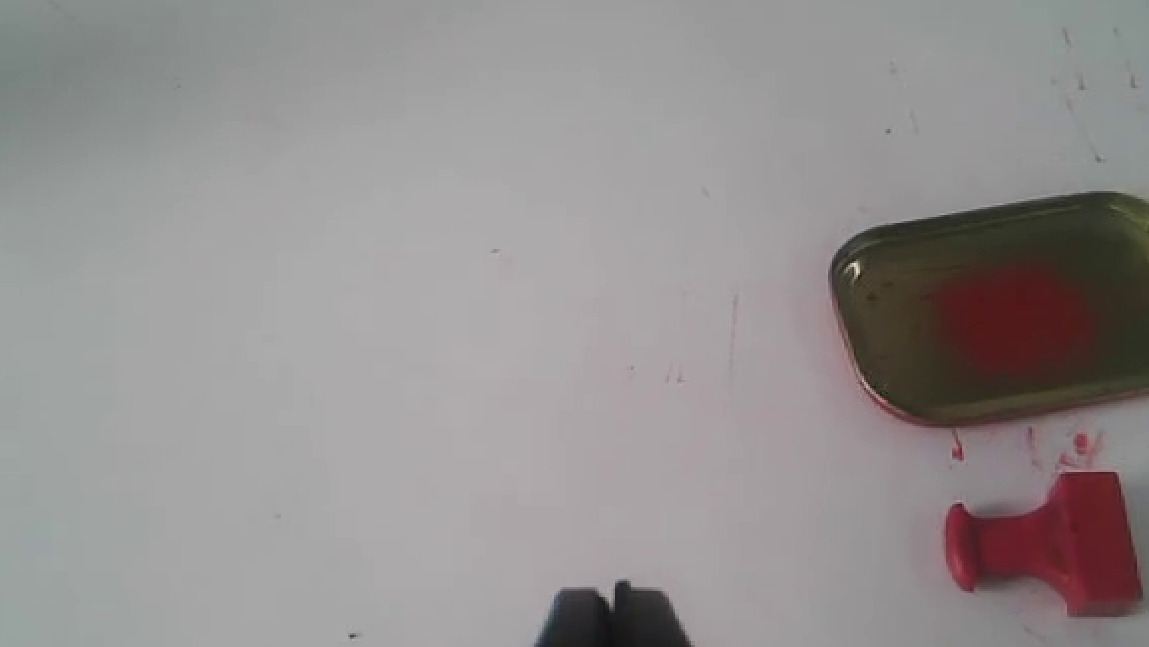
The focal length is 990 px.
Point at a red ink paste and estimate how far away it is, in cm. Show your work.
Location: (1015, 322)
Endpoints: (939, 321), (1093, 321)
Size in the image = 1093 - 939 = 154 px
Actual size ~ 5.6 cm
Depth = focal length * actual size / size in the image = 990 * 5.6 / 154 = 36.0 cm
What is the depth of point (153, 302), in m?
0.388
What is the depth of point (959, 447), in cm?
34.7
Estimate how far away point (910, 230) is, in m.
0.383
